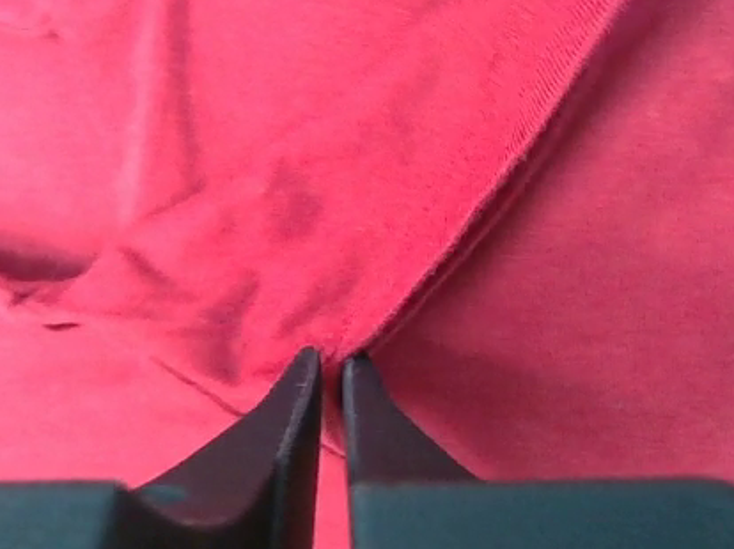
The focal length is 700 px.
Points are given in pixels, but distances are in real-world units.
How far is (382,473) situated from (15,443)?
18.7cm

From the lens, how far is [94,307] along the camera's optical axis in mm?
171

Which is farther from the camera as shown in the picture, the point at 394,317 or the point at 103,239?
the point at 103,239

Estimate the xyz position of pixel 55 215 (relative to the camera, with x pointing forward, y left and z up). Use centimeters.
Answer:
(19.1, 8.6, 1.6)

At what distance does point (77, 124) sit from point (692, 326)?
154 millimetres

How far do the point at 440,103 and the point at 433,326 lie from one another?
0.153ft

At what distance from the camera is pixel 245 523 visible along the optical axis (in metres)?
0.061

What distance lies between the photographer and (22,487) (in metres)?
0.035

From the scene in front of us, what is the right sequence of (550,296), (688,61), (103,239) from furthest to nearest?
(103,239) > (550,296) > (688,61)

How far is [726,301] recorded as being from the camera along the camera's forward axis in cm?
12.9

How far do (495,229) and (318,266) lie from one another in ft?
0.138

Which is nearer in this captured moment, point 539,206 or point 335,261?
point 539,206

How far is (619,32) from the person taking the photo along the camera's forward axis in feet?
0.394

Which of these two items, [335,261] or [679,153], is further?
[335,261]

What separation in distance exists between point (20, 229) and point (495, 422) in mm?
142

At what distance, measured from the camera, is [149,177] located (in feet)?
0.548

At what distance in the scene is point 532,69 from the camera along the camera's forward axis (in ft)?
0.415

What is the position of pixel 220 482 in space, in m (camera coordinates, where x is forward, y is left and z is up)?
(0.080, 0.017, -0.024)

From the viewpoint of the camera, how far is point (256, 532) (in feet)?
0.211

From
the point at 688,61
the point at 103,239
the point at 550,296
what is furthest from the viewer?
the point at 103,239

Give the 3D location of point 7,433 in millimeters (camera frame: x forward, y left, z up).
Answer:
(225, 117, -52)

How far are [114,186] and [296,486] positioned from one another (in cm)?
11.5

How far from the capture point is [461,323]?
147 mm
